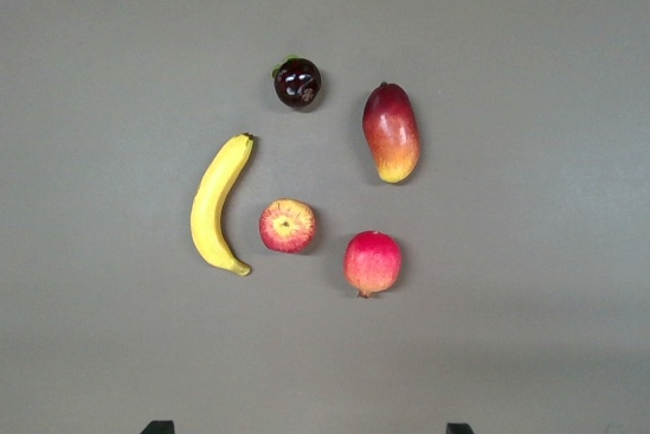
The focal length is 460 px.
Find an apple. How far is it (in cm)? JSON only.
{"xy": [289, 221], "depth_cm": 58.0}
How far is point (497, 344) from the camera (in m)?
0.636
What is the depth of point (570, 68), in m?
0.592
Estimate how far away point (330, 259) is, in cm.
64.5
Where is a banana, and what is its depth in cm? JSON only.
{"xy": [223, 172], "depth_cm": 60.8}
